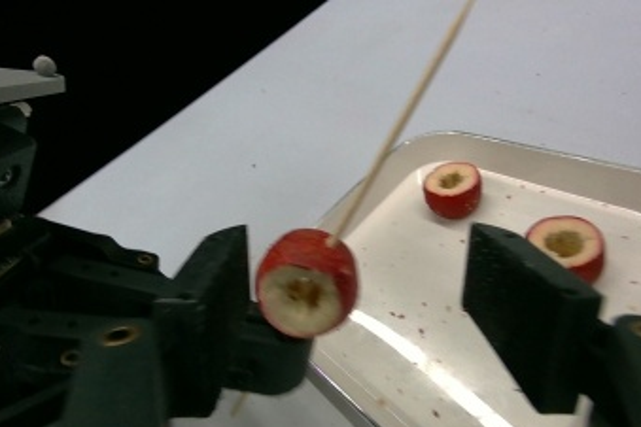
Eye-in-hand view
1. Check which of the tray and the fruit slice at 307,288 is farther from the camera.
tray
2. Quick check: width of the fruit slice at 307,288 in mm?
28
